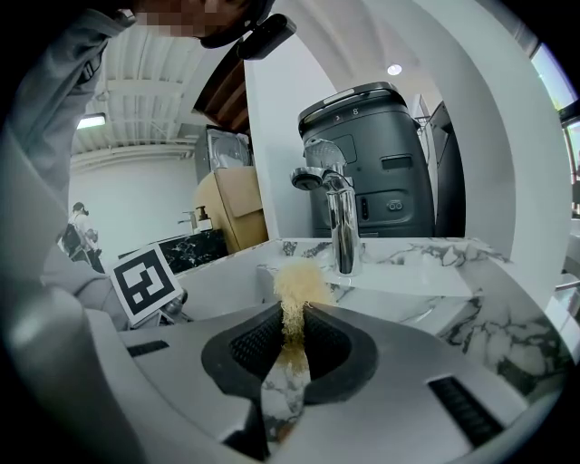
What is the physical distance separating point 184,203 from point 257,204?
3.087m

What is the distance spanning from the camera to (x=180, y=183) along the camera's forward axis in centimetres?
260.5

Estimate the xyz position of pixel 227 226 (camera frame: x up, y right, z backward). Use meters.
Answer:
(0.043, -0.361, -0.701)

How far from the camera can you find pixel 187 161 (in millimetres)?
2683

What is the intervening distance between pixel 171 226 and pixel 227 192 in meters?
3.016

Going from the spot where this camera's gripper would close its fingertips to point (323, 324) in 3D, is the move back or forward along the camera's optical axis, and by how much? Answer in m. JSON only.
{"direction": "back", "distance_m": 0.032}

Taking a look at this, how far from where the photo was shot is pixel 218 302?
239 millimetres

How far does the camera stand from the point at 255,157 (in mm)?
736

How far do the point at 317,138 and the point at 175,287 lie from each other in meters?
0.749

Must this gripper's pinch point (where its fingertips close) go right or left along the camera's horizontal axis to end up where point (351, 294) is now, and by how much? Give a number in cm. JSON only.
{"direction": "right", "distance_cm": 9.0}

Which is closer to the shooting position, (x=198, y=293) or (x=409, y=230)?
(x=198, y=293)

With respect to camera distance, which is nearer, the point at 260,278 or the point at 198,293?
the point at 198,293

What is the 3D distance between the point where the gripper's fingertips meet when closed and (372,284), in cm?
13.5

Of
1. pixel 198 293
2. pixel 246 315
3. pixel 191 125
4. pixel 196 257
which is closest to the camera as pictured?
pixel 246 315

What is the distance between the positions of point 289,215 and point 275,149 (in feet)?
1.363

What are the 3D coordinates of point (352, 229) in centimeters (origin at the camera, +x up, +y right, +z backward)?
(0.6, 8.8, -19.2)

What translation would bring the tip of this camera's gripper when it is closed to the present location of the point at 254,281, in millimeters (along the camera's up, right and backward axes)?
(-60, -86, -203)

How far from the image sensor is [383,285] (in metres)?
0.160

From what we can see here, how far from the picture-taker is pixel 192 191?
2.837m

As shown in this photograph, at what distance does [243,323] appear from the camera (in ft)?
0.219

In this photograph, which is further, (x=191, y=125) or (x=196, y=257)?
(x=191, y=125)

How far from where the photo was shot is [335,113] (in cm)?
48.8

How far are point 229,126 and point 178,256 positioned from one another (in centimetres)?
268.8

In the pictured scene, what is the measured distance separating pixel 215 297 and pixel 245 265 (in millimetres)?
91

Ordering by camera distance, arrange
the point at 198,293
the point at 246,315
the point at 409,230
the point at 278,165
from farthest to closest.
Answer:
1. the point at 278,165
2. the point at 409,230
3. the point at 198,293
4. the point at 246,315

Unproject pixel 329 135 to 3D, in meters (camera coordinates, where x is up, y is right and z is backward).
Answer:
(0.449, 0.164, -0.533)

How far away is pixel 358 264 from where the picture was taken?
20.3 cm
